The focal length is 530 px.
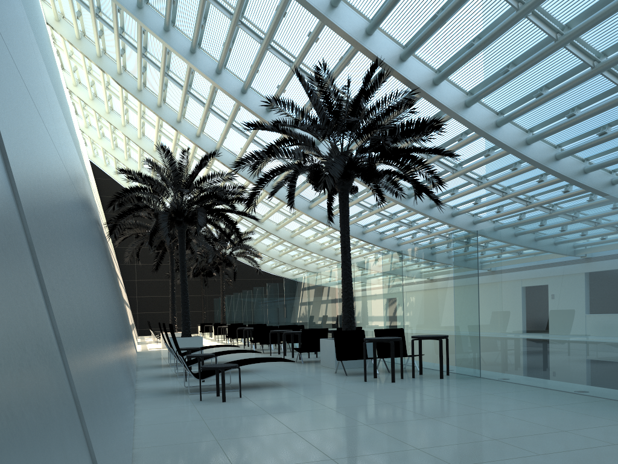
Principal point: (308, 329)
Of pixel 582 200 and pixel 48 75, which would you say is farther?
pixel 582 200

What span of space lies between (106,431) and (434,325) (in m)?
8.56

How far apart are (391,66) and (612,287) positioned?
306 inches

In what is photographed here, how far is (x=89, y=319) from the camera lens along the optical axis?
424 cm

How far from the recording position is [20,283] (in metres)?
2.06

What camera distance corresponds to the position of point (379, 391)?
8.26 meters

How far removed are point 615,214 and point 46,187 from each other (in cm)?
651

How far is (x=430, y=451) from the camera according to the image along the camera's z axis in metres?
4.65

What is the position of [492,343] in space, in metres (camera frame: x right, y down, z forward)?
(3.19, 0.23, 9.15)

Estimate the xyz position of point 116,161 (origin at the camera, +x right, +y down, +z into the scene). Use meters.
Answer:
(-13.09, -11.50, 35.83)

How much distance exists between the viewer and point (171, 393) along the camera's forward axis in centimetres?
871

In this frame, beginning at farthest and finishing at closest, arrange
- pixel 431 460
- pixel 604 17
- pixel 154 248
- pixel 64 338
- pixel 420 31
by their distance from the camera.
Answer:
pixel 154 248, pixel 420 31, pixel 604 17, pixel 431 460, pixel 64 338

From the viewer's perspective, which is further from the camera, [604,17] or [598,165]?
[598,165]

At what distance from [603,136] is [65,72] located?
25292 millimetres

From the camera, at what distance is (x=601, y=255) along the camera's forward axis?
694cm

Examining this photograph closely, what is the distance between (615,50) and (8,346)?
11906mm

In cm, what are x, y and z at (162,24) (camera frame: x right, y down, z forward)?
(-451, -941, 1622)

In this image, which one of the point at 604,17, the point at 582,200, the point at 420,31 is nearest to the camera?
the point at 604,17

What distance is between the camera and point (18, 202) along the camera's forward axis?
2480 millimetres

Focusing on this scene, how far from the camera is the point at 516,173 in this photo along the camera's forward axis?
1481 centimetres

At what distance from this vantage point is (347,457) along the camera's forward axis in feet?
14.8

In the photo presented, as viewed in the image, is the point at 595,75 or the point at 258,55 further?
the point at 258,55

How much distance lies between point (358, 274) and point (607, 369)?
27.3 ft
